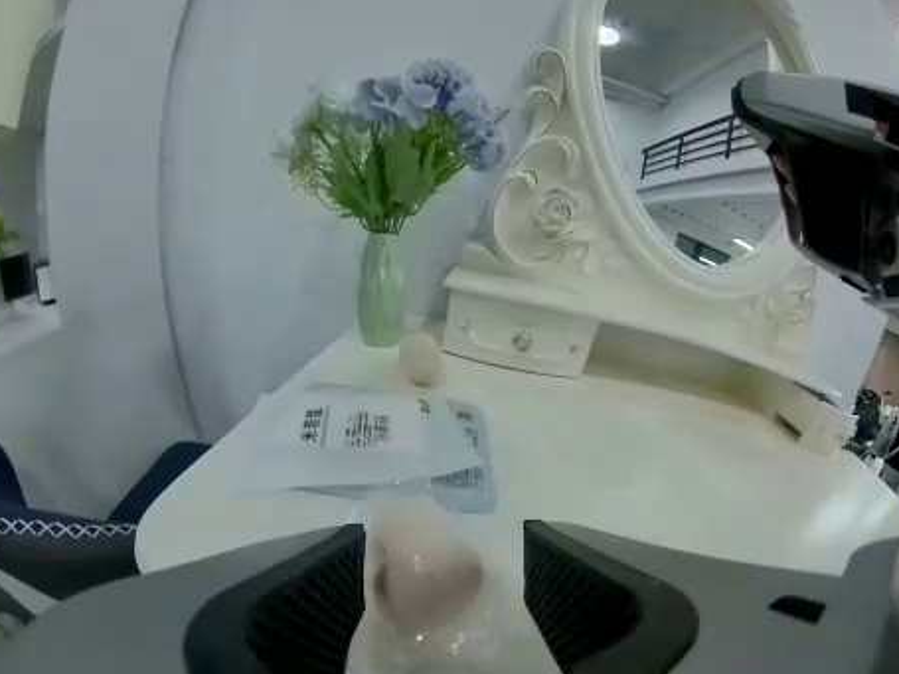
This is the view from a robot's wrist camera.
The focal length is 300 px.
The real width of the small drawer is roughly 6.8 centimeters.
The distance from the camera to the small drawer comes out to 31.7 centimeters.
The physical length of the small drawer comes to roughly 16.4 centimeters.
